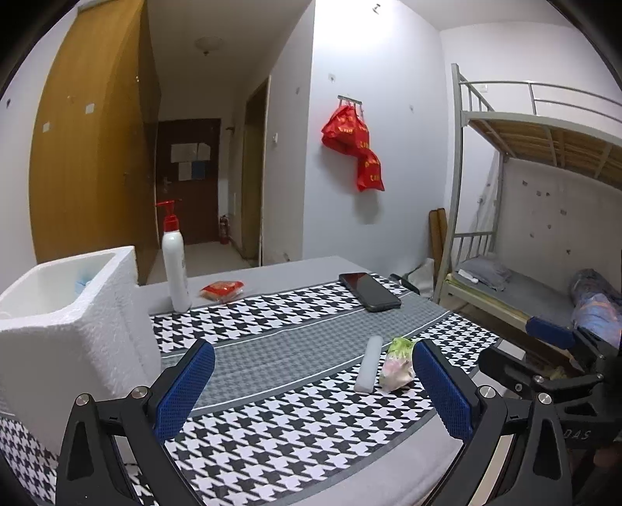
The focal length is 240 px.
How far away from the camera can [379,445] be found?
183mm

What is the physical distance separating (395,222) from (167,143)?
342.1cm

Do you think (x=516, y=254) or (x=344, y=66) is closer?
(x=344, y=66)

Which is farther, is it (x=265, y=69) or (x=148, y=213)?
(x=148, y=213)

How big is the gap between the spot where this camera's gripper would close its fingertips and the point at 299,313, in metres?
0.293

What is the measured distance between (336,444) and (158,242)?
13.032ft

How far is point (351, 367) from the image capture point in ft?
0.969

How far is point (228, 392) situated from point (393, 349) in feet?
0.685

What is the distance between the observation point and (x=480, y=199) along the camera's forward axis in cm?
178.9

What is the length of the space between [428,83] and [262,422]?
8.666ft

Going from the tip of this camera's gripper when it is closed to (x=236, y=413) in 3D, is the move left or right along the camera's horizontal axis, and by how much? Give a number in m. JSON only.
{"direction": "left", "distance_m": 0.081}

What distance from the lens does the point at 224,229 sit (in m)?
3.573

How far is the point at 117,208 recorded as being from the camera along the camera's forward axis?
1281mm

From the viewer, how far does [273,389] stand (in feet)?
0.834

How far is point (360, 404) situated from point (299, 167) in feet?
4.778

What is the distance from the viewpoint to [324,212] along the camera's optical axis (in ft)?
4.988

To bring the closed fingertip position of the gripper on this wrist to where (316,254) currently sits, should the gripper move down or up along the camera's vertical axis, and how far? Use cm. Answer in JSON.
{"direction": "up", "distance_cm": 14.6}

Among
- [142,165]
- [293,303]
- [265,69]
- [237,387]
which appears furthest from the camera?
[142,165]

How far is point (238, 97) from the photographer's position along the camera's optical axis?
2676mm

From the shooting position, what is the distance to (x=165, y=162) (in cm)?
289.2

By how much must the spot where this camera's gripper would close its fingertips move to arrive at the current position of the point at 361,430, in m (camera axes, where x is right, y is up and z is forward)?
(0.050, -0.128, 0.072)

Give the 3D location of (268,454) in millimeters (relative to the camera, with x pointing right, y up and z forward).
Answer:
(-41, -170, 172)

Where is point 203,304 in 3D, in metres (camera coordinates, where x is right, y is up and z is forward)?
(-0.210, -0.065, 0.423)

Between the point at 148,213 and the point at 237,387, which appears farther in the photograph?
the point at 148,213

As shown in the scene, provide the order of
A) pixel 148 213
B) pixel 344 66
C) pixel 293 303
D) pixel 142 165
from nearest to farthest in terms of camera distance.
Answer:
pixel 293 303, pixel 344 66, pixel 142 165, pixel 148 213

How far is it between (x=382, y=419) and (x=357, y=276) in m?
0.376

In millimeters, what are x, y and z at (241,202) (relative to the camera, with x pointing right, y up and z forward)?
(-857, 835, 2744)
